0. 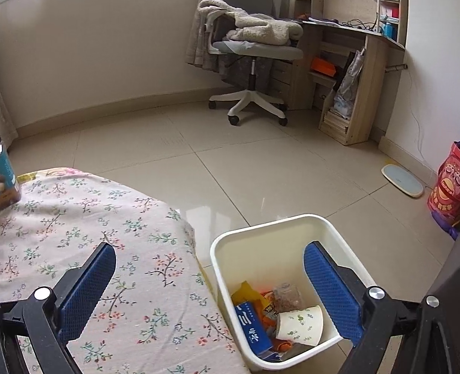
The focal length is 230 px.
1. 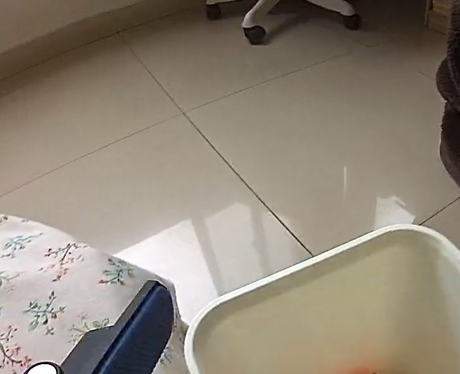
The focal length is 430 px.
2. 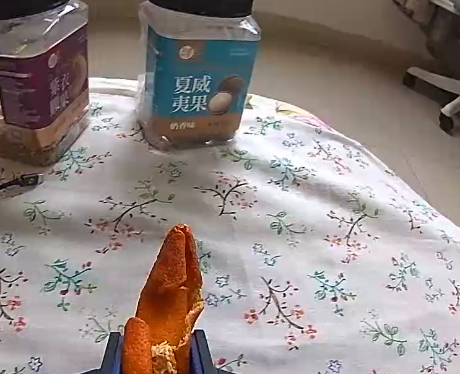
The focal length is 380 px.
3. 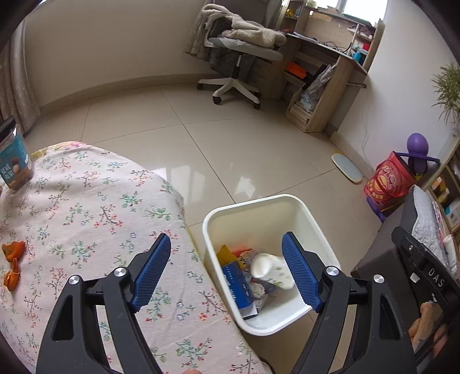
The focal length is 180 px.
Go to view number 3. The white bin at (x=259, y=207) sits 34.4 cm from the camera.
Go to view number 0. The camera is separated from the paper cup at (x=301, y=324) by 35.3 cm.
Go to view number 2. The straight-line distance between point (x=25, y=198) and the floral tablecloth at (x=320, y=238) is 25.4 cm.
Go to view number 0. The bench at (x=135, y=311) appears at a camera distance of 24.7 cm.
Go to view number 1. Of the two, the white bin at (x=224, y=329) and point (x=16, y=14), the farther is point (x=16, y=14).
